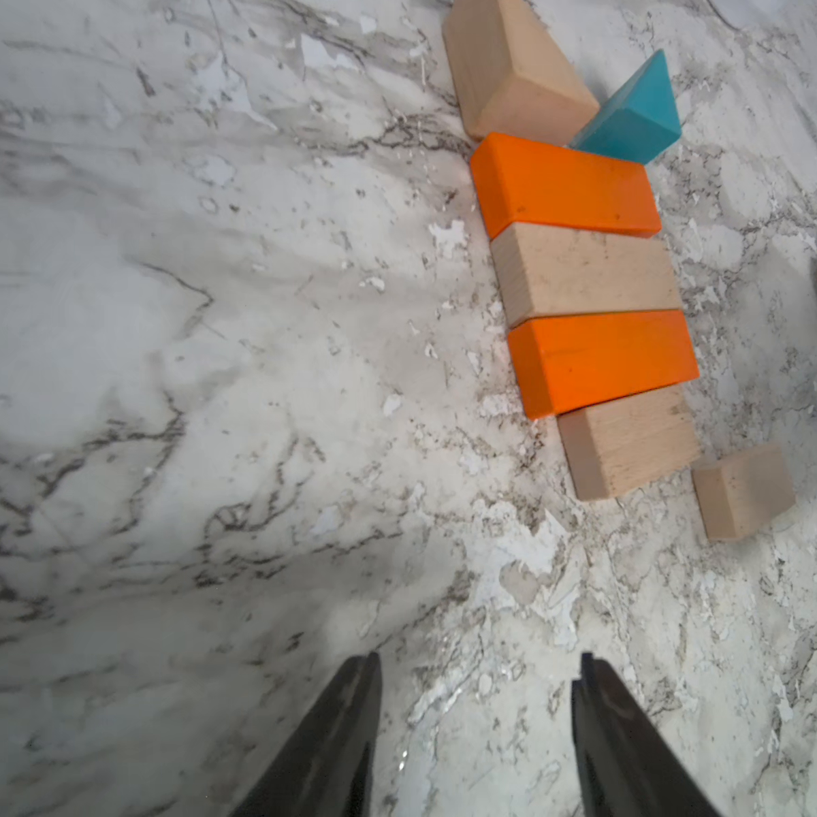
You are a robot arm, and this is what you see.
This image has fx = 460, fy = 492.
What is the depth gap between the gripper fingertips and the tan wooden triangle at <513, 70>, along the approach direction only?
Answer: 10.7 centimeters
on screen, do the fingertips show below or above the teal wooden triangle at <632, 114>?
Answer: below
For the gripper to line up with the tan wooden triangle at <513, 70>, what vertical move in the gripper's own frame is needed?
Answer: up: 11.2 centimeters
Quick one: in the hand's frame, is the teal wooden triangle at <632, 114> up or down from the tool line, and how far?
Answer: up: 10.4 centimeters
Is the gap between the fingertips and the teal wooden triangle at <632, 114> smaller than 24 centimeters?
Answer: yes
